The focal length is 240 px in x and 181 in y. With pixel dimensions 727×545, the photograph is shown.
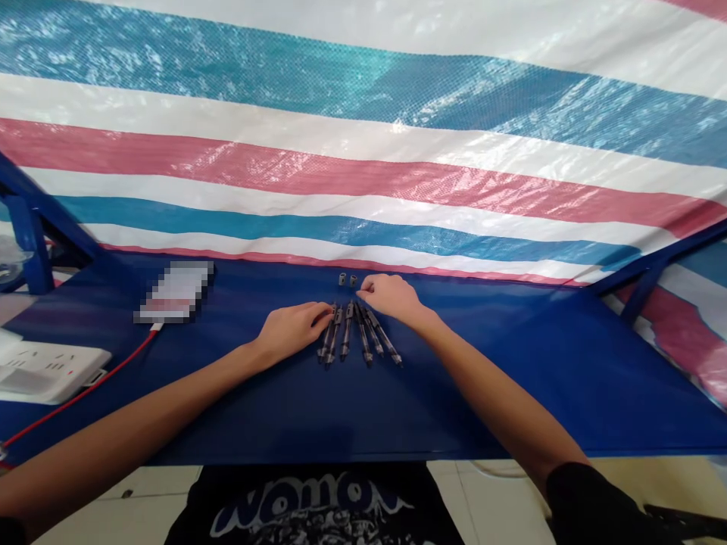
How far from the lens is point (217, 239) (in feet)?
1.509

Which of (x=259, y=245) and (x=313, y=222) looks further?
(x=259, y=245)

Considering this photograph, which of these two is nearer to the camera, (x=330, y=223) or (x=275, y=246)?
(x=330, y=223)

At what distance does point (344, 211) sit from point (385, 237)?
10.4 cm

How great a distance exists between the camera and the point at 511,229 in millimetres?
425

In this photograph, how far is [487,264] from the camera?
0.522 m

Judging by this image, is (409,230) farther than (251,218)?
Yes

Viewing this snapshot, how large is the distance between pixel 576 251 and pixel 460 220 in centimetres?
31.6

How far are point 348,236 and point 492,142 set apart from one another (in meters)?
0.278

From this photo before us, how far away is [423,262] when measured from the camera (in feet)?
1.689

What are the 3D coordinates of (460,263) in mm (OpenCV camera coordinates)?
(210, -25, 519)

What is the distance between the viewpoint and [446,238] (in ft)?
1.492

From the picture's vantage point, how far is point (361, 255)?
49.8 cm

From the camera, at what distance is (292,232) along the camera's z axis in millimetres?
451

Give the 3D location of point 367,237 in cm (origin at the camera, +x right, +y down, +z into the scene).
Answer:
(0.8, -8.8, 45.3)

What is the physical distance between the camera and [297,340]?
1.043ft

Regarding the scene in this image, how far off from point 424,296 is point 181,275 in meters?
0.535

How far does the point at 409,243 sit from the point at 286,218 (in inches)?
9.28

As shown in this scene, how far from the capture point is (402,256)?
0.496 meters

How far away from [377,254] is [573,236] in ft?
1.247

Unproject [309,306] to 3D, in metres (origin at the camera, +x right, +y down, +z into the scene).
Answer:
(-0.077, 0.065, 0.341)
